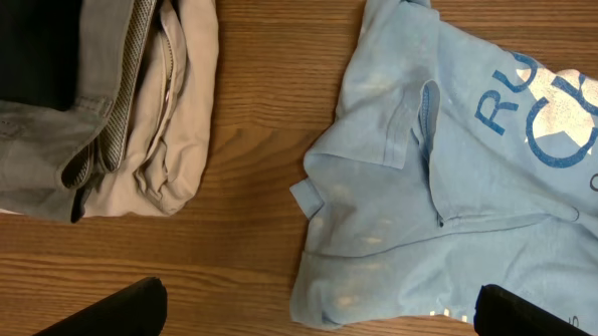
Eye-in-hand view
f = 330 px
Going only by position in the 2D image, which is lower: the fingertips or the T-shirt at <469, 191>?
the fingertips

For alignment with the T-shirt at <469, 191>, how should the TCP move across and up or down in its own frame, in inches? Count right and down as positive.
[4.5, 1.8]

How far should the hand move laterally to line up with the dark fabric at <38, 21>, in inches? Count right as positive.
-5.8

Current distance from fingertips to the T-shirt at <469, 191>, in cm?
19.6

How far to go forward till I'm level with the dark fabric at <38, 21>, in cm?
11.6

